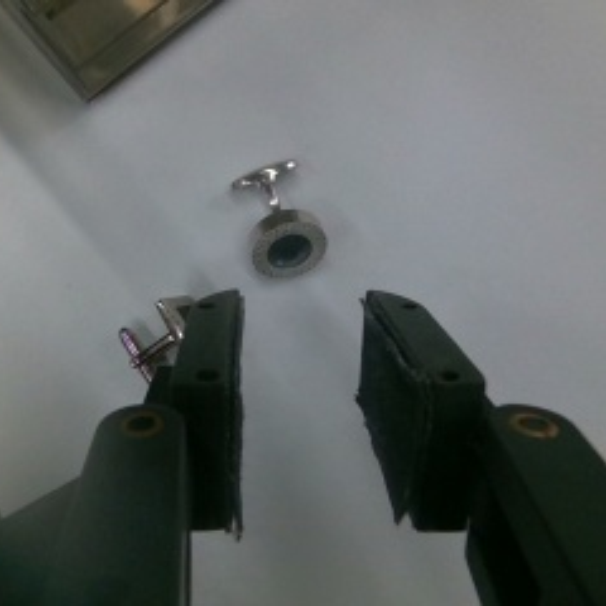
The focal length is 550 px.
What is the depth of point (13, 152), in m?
0.144
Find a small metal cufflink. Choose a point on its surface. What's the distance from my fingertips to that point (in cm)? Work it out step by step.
Where the fingertips would meet: pixel (297, 334), depth: about 11.2 cm
Small metal cufflink: pixel (289, 241), depth: about 12.5 cm
Ahead = object depth - fingertip depth = 12.5 - 11.2 = 1.3 cm
Right of the fingertips: about -0.1 cm
Down from the fingertips: about -2.0 cm
Distance = sqrt(ahead^2 + right^2 + down^2) = sqrt(1.3^2 + (-0.1)^2 + (-2.0)^2) = 2.4 cm
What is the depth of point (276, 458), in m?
0.135
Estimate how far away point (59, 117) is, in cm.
14.4
